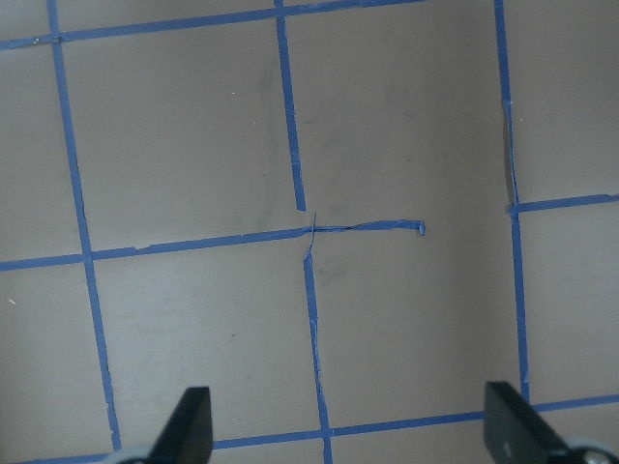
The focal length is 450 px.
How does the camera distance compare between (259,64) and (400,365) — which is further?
(400,365)

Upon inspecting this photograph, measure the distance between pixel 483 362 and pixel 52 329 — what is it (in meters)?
0.500

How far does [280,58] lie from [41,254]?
0.346 meters

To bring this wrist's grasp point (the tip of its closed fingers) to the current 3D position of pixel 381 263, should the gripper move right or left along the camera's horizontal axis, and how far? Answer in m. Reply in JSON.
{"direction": "right", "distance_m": 0.065}

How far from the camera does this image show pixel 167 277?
0.508 m

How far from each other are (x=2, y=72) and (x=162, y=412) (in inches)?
16.52

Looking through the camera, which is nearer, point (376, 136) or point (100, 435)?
point (376, 136)

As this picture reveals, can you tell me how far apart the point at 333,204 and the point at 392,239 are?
0.078 metres

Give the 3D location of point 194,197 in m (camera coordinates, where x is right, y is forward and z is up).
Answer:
(-0.134, 0.499, 0.035)

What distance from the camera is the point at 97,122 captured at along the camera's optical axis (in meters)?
0.488

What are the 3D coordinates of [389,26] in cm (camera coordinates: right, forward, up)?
(8.0, 48.2, 21.9)

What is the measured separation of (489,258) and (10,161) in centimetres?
54.8

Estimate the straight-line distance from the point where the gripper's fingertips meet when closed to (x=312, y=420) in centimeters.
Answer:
40.6

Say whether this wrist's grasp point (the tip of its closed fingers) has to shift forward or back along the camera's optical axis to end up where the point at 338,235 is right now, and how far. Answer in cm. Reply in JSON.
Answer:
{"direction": "forward", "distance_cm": 34.6}

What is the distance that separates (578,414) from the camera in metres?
0.533

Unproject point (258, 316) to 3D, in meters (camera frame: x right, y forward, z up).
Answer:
(-0.065, 0.515, -0.101)

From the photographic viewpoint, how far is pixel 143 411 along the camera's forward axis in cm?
52.5

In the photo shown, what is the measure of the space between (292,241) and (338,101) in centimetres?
16.3

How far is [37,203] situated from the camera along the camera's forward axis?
49.6 cm

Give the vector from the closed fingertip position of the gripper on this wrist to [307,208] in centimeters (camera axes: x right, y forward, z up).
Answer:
(-2.0, 34.3, 8.3)

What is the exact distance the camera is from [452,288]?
20.25 inches

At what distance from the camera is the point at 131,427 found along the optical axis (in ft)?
1.728

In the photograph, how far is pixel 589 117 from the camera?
1.629 feet

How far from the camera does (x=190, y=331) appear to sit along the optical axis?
20.28 inches
